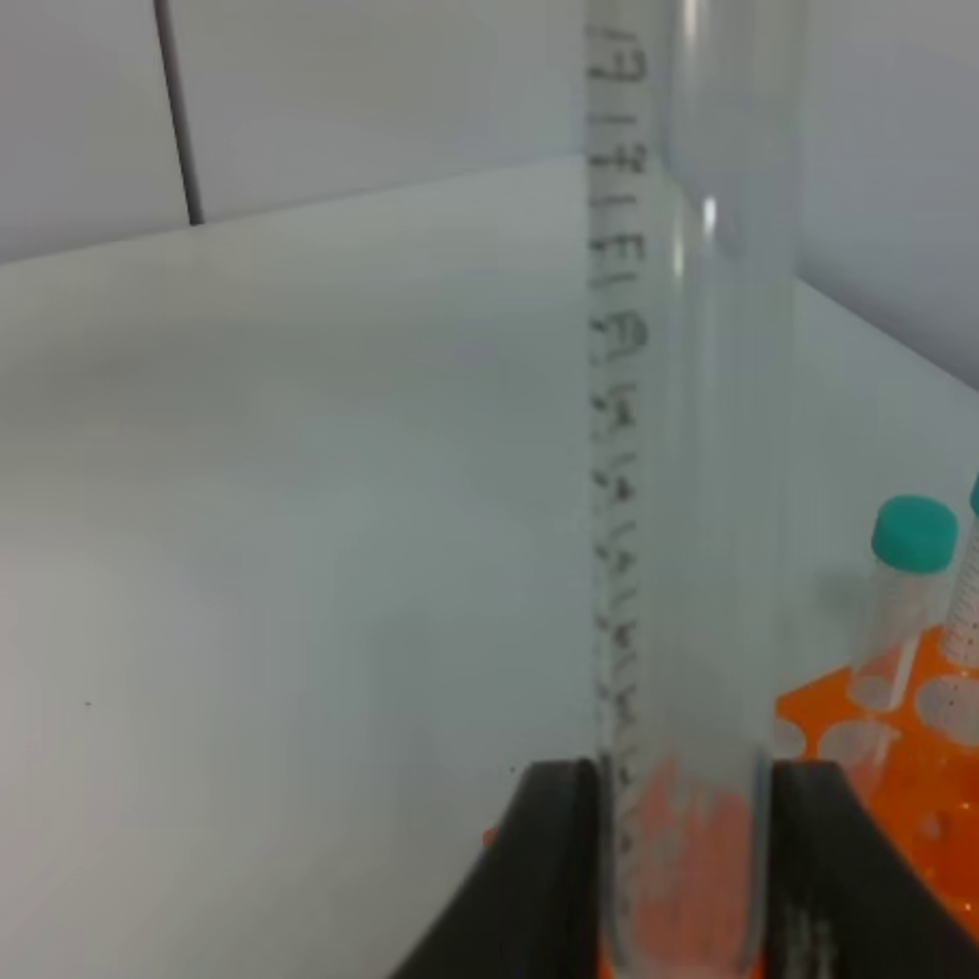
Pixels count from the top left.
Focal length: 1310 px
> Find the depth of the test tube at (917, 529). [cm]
33.6
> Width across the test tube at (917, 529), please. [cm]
1.7
